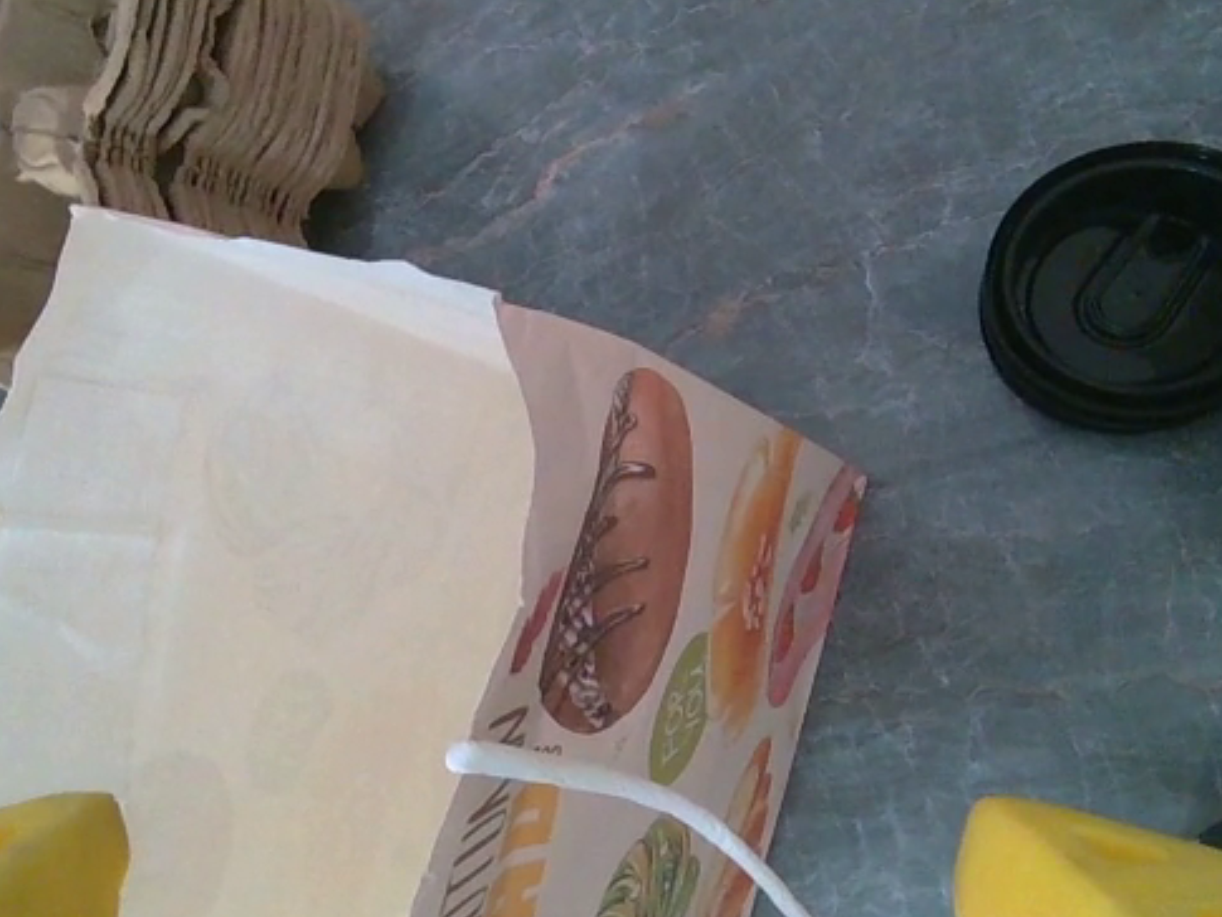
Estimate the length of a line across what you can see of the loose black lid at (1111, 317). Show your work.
True size ≈ 9.2 cm
Edge pixels: (1054, 417), (1210, 149)
Apparent size = √((1210 − 1054)² + (417 − 149)²) = 310 px
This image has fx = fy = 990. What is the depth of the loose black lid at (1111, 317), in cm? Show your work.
Distance = focal length × true size / apparent size = 990 × 9.2 / 310 = 29.4 cm
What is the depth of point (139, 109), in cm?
38.7
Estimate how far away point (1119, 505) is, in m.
0.339
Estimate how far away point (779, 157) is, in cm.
41.1
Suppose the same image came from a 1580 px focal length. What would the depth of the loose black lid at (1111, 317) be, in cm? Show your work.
Distance = focal length × true size / apparent size = 1580 × 9.2 / 310 = 46.9 cm
